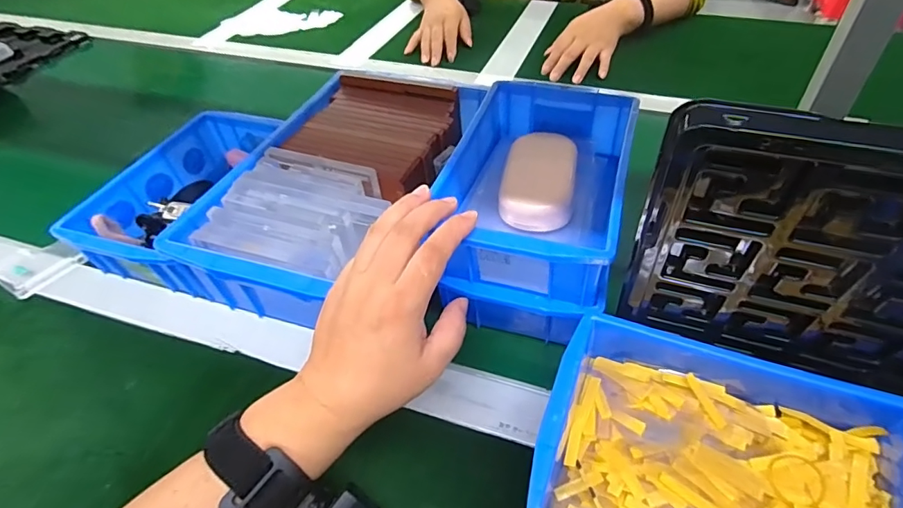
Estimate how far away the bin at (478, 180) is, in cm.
38.3
